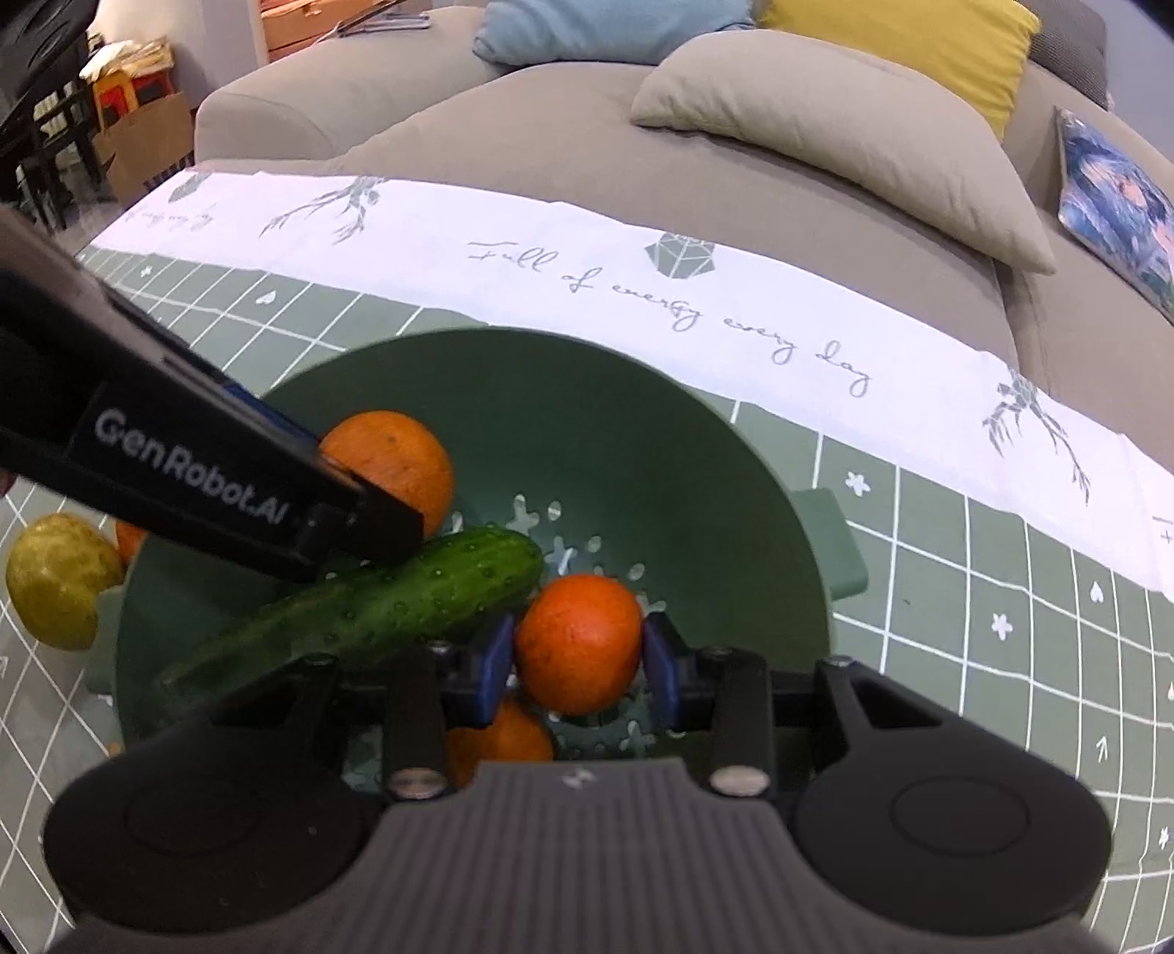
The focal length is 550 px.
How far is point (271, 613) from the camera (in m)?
0.13
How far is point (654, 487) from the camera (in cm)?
18.9
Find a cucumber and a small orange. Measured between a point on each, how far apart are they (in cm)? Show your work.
Cucumber: pixel (360, 614), depth ≈ 14.3 cm
Small orange: pixel (577, 643), depth ≈ 13.0 cm
Offset in the image plane ≈ 6.1 cm
Depth offset = 14.3 - 13.0 = 1.3 cm
Distance = sqrt(offset in the image plane^2 + depth offset^2) = sqrt(6.1^2 + 1.3^2) = 6.2 cm
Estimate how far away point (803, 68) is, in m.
0.42
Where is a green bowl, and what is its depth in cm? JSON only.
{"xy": [572, 445], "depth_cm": 20.1}
